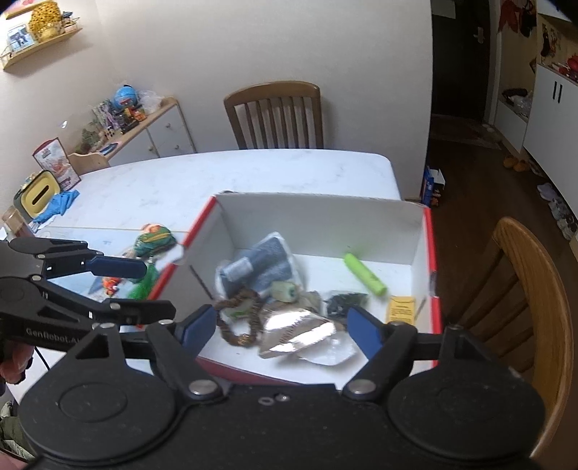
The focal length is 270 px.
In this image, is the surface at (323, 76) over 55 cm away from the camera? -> yes
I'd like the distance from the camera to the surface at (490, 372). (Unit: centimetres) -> 5.1 cm
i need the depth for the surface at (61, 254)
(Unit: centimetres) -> 16.9 cm
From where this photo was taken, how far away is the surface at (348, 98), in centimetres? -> 109.7 cm
